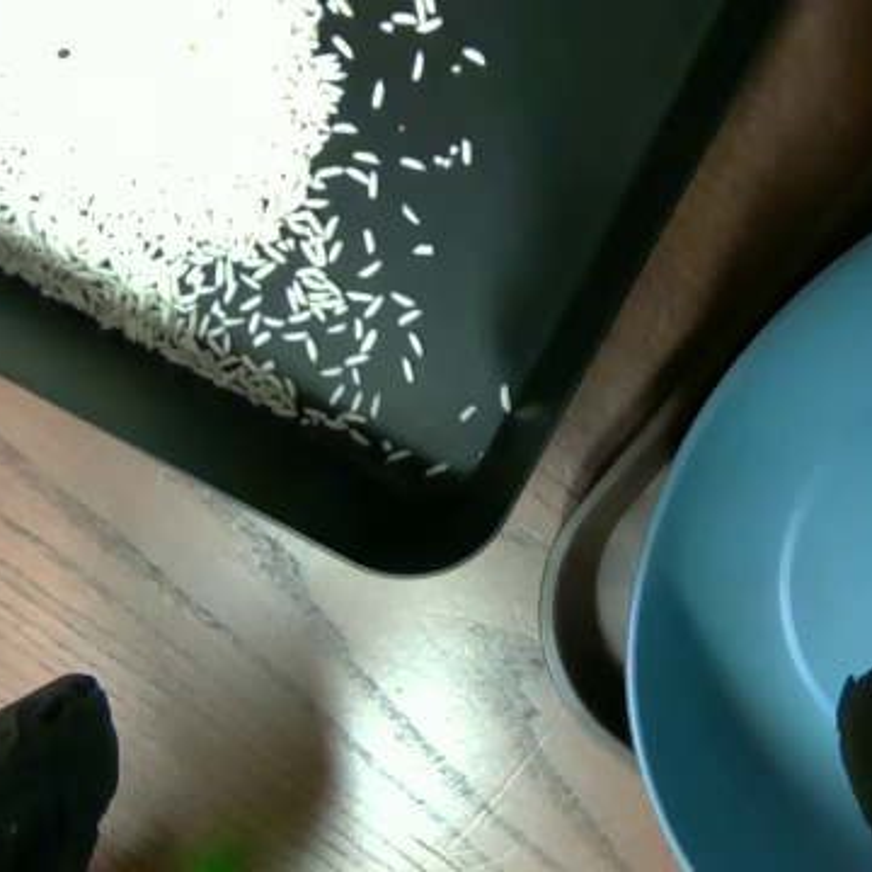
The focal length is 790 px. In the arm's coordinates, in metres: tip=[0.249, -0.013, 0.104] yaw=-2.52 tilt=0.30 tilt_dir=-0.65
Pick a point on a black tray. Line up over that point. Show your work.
Black tray: at (592, 107)
Going straight down, the gripper lands at: (499, 528)
Error right in the picture ≈ 0.019 m
Error up in the picture ≈ 0.095 m
Picture right, in the arm's axes = (cos(yaw), sin(yaw)) = (cos(-2.52), sin(-2.52)) = (-0.813, -0.582)
Picture up, in the arm's axes = (-sin(yaw), cos(yaw)) = (0.582, -0.813)
Move = error right × picture right + error up × picture up = 0.019 × (-0.813, -0.582) + 0.095 × (0.582, -0.813) = (0.040, -0.088) m
Goal = tip + move = (0.249, -0.013) + (0.040, -0.088) = (0.289, -0.101) m
Distance to move = √(0.040² + (-0.088)²) = 0.097 m
Lined up before moving (within 0.02 m)? 0.097 ≥ 0.02, so no
